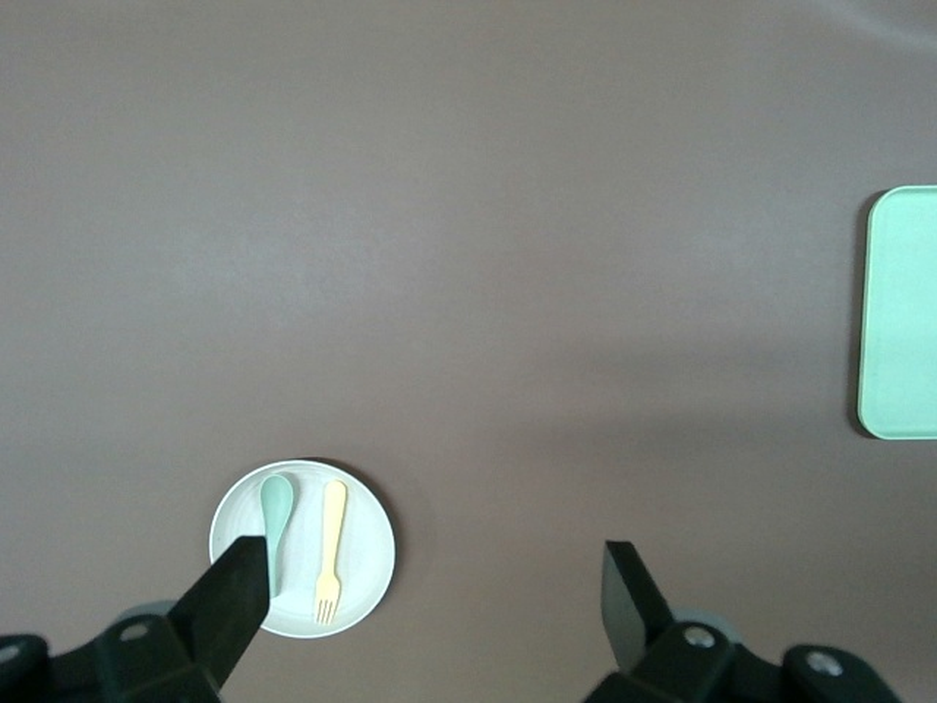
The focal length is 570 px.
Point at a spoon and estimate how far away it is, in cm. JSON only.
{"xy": [274, 489], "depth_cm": 61.1}
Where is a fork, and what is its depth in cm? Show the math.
Location: (333, 511)
Opposite edges: (325, 624), (334, 481)
Apparent size = sqrt((334 - 325)^2 + (624 - 481)^2) = 143 px
True size ≈ 16.3 cm
Distance from the camera = focal length * true size / apparent size = 570 * 16.3 / 143 = 65.0 cm
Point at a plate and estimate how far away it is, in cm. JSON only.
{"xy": [366, 548], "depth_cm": 62.0}
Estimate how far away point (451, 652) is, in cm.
63.7
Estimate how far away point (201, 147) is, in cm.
58.7
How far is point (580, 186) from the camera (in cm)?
59.0
